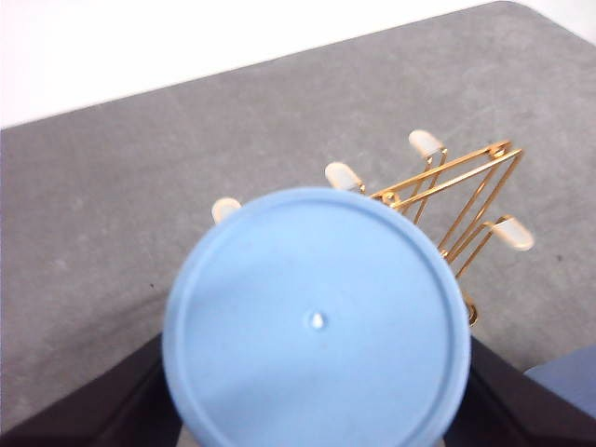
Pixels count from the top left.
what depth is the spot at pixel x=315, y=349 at 81 millimeters
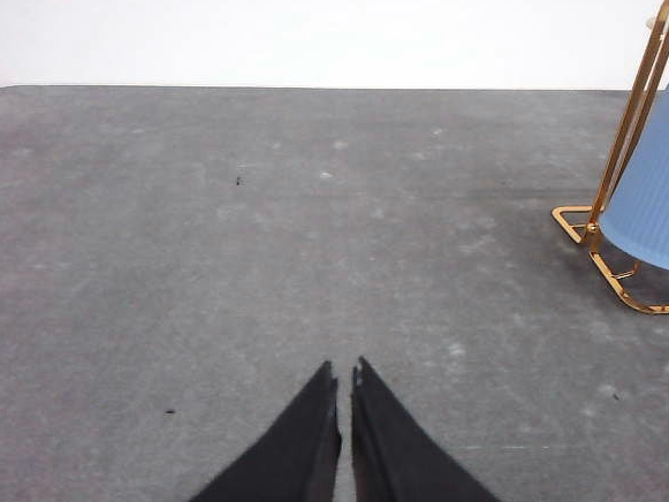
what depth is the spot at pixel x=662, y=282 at 344 millimeters
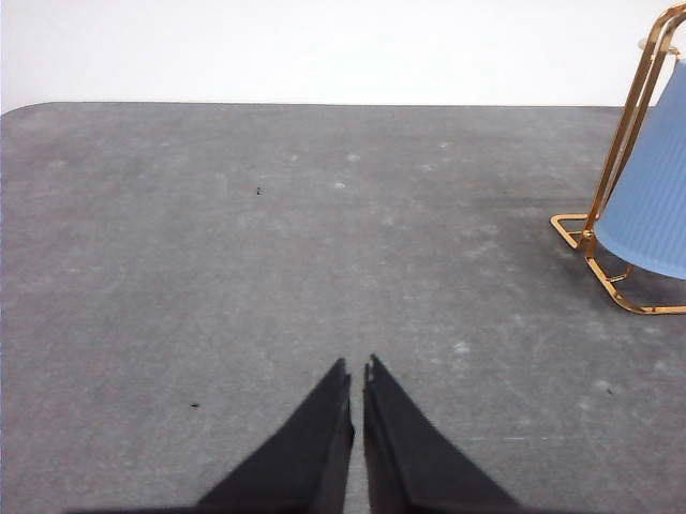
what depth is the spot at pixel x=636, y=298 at 335 millimeters
